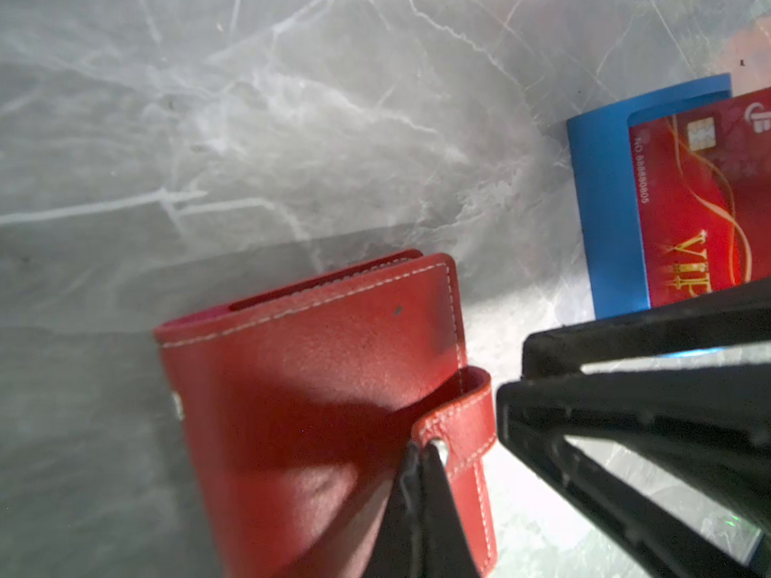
What vertical jog, in the gripper's own frame, puts the fingertips in line with the red credit card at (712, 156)?
a) 0.06m down
b) 0.06m up
=> b
How far forward is the red credit card, measured from the fingertips along where the gripper points?
a) 0.02m
b) 0.01m
c) 0.04m
d) 0.08m
=> d
For the red credit card, what's the left/right correction for the gripper?
a) 0.11m left
b) 0.11m right
=> b
Quick one: gripper-relative move to the red card holder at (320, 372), all three components?
a) 0.03m right, 0.03m up, 0.00m forward
b) 0.03m left, 0.03m down, 0.00m forward
c) 0.03m left, 0.03m up, 0.00m forward
d) 0.03m right, 0.03m down, 0.00m forward
=> c
